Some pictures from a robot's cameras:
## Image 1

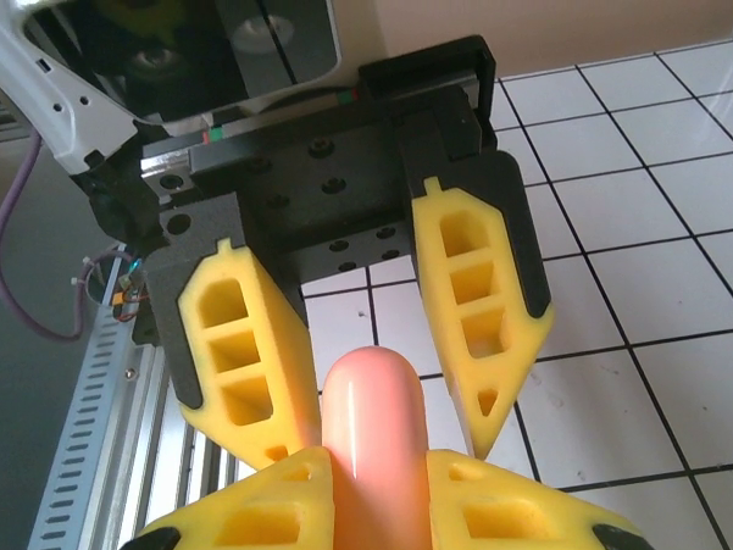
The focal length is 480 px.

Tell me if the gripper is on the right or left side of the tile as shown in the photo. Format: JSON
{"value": "left"}

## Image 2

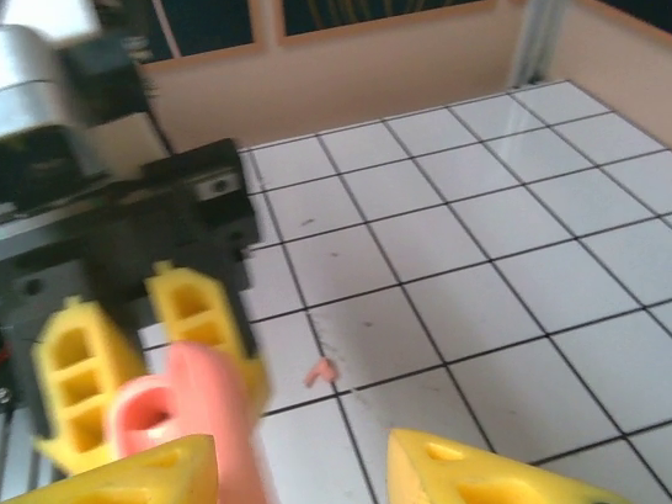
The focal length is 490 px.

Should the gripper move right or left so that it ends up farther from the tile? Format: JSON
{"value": "left"}

